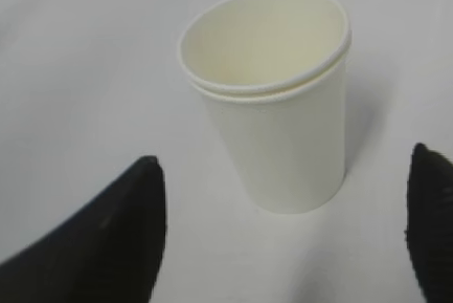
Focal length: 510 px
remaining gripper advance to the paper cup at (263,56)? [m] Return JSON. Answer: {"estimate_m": 0.134}
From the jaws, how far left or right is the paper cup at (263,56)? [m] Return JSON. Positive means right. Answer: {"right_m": -0.008}
